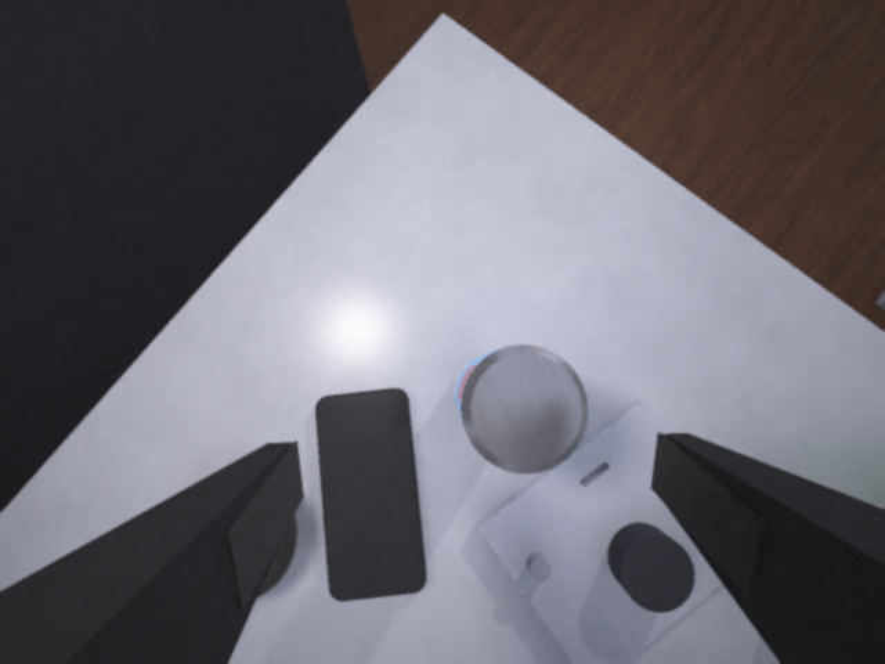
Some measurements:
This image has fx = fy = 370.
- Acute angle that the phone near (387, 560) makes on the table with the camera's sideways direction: 84 degrees
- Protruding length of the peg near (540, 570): 0.009 meters
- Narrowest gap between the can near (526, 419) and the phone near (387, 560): 0.035 meters
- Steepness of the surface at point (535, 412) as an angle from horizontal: 0 degrees
